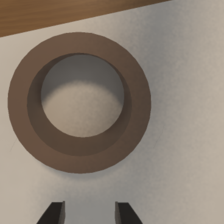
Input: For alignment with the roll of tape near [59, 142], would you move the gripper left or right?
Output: Left!
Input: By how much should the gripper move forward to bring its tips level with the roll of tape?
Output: 4.0 inches ahead.
